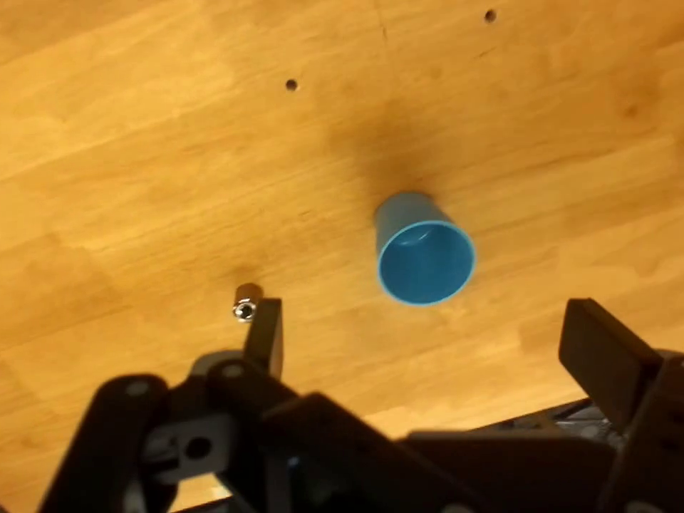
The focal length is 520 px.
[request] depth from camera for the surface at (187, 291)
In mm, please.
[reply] ~499 mm
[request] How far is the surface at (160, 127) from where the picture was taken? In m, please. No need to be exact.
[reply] ~0.42 m
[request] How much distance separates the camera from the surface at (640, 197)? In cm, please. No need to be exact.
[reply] ~48 cm
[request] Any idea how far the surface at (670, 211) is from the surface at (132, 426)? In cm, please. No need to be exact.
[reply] ~53 cm
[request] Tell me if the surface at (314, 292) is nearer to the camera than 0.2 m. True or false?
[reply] false
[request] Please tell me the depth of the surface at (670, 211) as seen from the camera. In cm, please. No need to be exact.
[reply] ~49 cm
